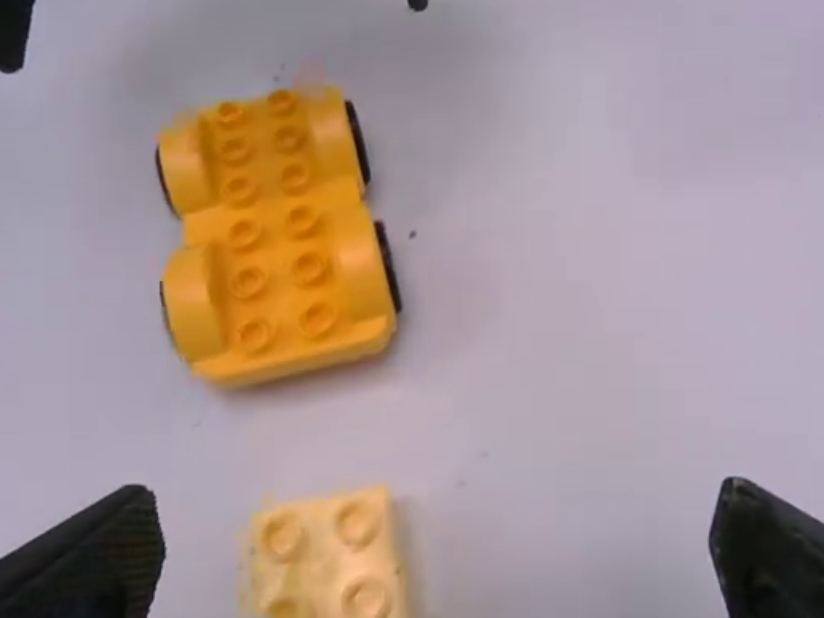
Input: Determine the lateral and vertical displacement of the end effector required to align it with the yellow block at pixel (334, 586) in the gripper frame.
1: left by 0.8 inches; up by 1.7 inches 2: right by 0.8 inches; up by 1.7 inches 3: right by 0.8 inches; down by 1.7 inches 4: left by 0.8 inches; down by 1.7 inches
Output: 4
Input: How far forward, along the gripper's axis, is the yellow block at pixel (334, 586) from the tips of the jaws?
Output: 0.9 inches
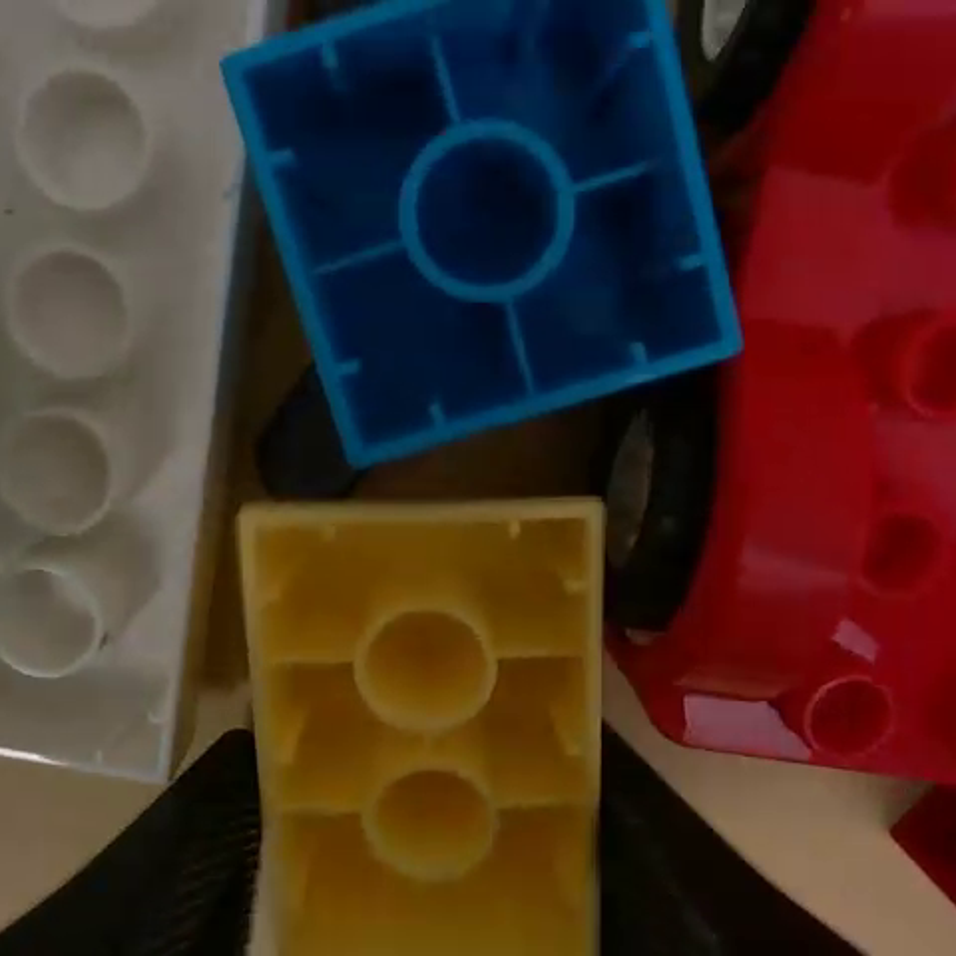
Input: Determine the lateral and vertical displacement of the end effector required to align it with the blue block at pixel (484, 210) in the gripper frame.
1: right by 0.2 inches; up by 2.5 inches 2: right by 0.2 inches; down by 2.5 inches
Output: 1
